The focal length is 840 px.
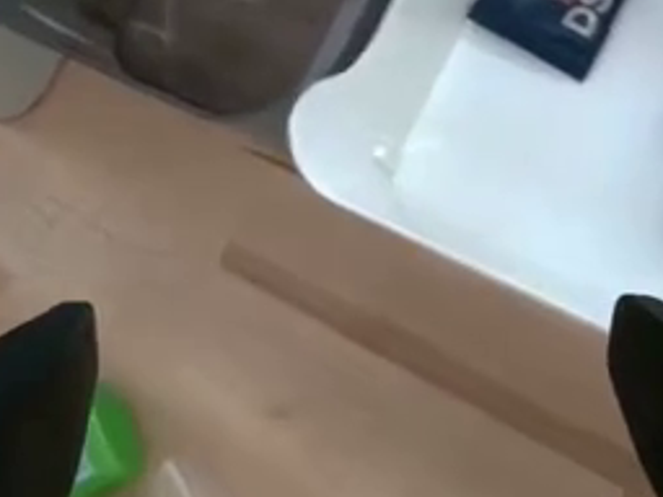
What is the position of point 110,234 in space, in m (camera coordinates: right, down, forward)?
(-0.088, -0.006, 0.334)

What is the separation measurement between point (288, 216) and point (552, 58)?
0.107 meters

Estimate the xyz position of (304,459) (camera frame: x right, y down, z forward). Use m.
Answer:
(-0.010, 0.072, 0.294)

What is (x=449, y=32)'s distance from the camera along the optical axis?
0.294 meters

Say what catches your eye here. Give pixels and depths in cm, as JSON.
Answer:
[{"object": "white tray", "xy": [558, 185], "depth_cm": 28.0}]

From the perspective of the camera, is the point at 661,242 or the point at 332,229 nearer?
the point at 661,242

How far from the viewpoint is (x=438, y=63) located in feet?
0.968

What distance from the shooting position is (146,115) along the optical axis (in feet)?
1.111

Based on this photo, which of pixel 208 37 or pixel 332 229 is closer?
pixel 332 229

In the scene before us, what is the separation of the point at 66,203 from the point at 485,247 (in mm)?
171

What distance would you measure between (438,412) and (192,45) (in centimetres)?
17.1

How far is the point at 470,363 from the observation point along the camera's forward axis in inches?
11.13

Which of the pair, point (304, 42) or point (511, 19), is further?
point (304, 42)

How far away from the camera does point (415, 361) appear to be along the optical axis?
0.945ft

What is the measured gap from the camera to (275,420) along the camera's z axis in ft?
0.982

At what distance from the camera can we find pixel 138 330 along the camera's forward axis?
12.67 inches

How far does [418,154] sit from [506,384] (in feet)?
0.272

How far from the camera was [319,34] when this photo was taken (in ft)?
1.046
